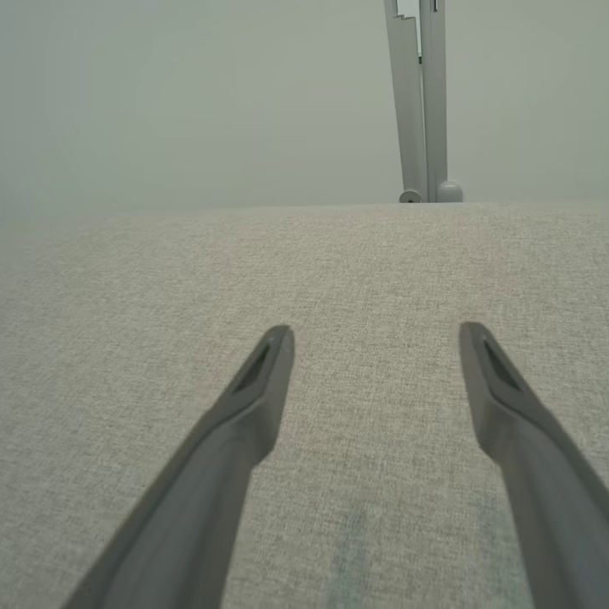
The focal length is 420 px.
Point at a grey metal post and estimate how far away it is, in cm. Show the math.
Pixel: (413, 101)
Edges: (395, 103), (445, 99)
Apparent span = sqrt((445 - 395)^2 + (103 - 99)^2) = 50 px
Actual span ≈ 7.0 cm
Depth = focal length * actual span / apparent span = 420 * 7.0 / 50 = 58.8 cm
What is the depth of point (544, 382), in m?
0.182
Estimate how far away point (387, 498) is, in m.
0.154
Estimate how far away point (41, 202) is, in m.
0.854
